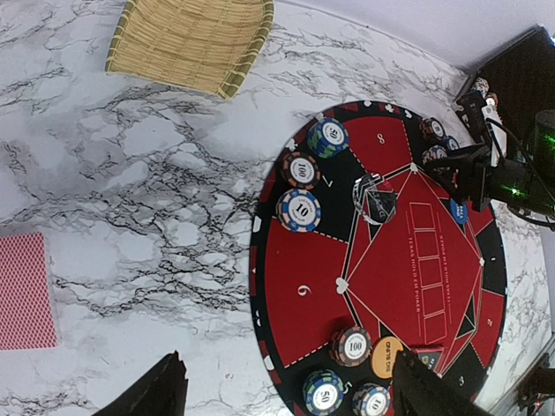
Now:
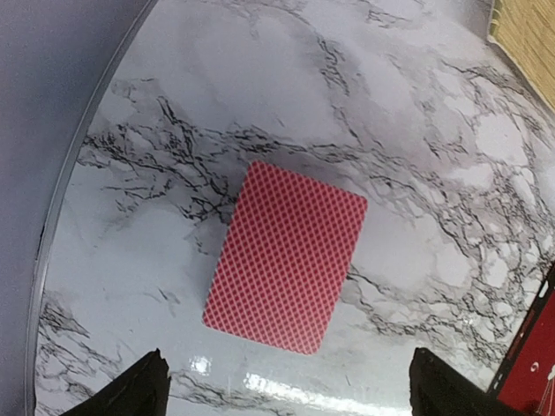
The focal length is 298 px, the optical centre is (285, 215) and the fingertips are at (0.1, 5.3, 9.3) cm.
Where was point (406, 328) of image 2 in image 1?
[122, 306]
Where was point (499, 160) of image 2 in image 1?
[151, 152]
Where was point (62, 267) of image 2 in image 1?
out of view
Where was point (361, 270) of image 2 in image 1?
[68, 278]
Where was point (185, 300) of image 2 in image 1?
out of view
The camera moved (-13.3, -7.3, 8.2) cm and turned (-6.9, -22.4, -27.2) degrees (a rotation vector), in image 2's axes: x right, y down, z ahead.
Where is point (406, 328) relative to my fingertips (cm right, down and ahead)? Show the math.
Same point in image 1: (122, 306)
Lens distortion: too large to triangulate
Depth: about 17.0 cm
Right of the camera: about 7.7 cm
Down from the camera: about 7.2 cm
Offset = (right, down, depth) - fingertips = (7.7, 7.2, 17.0) - (0.1, 5.3, 9.3) = (7.6, 1.9, 7.7) cm
If I closed now, would that point be between the fingertips? no
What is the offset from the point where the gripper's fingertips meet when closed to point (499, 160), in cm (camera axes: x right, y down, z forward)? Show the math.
Same point in image 1: (151, 152)
Lens distortion: too large to triangulate
Depth: about 17.6 cm
Right of the camera: about 15.6 cm
Down from the camera: about -4.0 cm
Offset = (right, down, depth) - fingertips = (15.6, -4.0, 17.6) - (0.1, 5.3, 9.3) = (15.5, -9.3, 8.3) cm
If I closed now, would that point be between the fingertips? no
